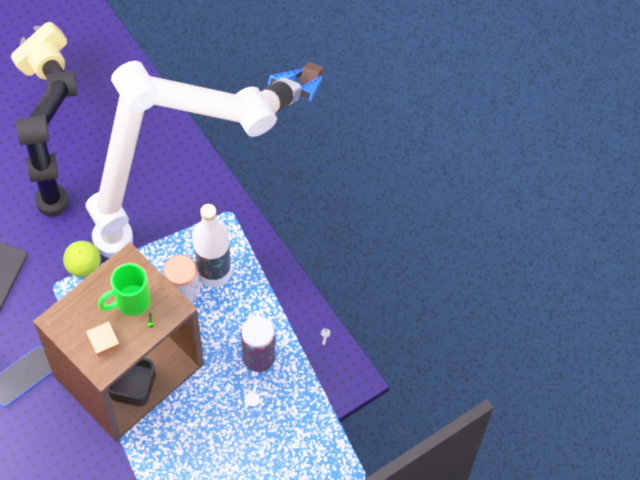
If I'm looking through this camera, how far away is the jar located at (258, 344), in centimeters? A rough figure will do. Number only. 327
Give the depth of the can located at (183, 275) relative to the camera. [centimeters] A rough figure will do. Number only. 338
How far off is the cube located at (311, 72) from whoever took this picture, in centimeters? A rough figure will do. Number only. 336
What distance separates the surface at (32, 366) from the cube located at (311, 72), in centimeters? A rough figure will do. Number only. 86
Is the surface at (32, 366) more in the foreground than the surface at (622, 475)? Yes
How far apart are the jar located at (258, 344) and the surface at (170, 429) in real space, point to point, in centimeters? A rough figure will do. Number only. 27
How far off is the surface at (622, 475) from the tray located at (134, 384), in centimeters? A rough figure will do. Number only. 154
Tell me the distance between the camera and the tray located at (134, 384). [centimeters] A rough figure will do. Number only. 337
